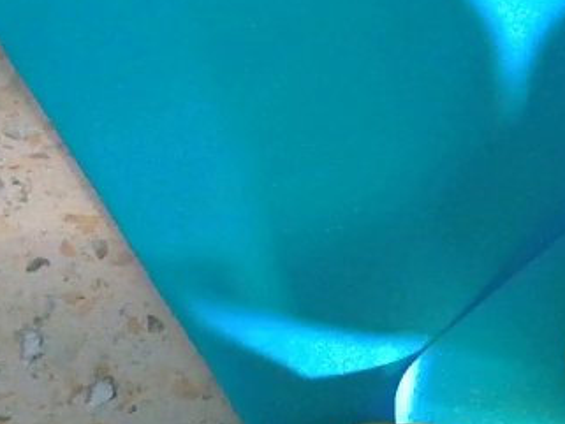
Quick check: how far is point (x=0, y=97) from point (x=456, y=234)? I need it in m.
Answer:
about 0.064m
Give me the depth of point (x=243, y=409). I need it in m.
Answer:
about 0.094m
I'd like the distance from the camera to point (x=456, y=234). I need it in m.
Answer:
about 0.094m
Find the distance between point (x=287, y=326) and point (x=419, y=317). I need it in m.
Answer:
about 0.018m
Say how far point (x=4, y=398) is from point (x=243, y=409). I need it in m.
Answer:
about 0.031m
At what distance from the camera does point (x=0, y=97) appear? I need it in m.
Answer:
about 0.097m
